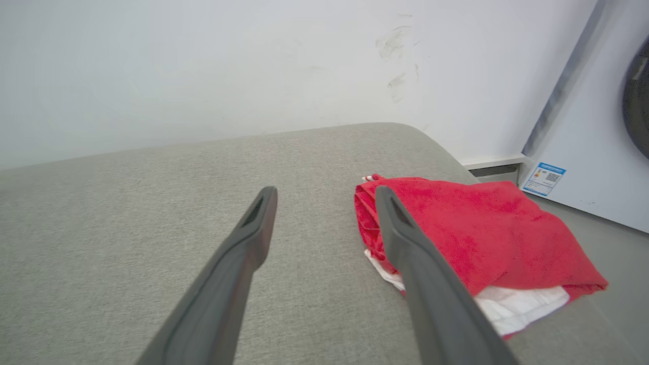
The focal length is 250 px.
Q1. In three-dimensional space, how far apart are the surface at (436, 212) and the garment at pixel (471, 228)?
A1. 1.4 in

Q2. In three-dimensional space, how far apart are the white appliance at pixel (598, 126) and the surface at (149, 265)?
A2. 37.7 in

Q3. In three-dimensional space, how far apart are the surface at (92, 282) and the surface at (215, 241)?
A3. 4.5 in

Q4. In three-dimensional space, how far apart are the surface at (57, 320) and the surface at (175, 276)?
A4. 3.9 in

Q5. Of the surface at (149, 265) and the white appliance at pixel (598, 126), is the latter farther from the camera?
A5. yes

